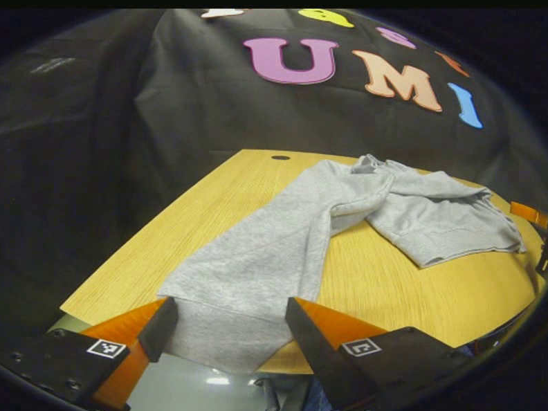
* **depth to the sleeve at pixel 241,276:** 17.1cm
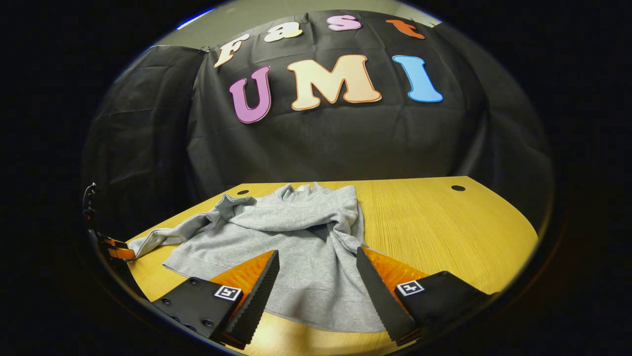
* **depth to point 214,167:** 85.4cm
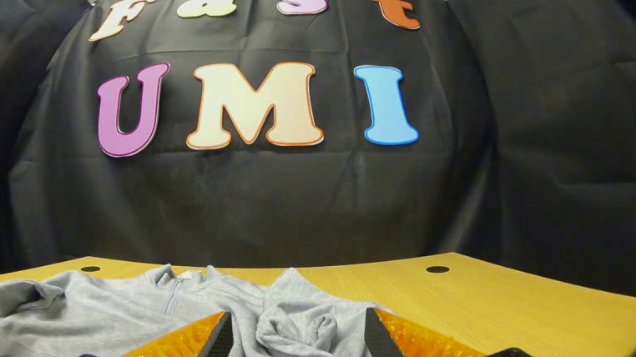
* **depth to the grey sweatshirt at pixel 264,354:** 19.6cm
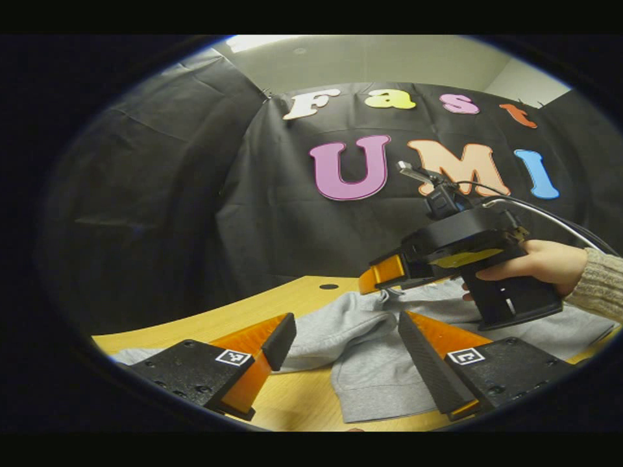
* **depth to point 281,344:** 11.3cm
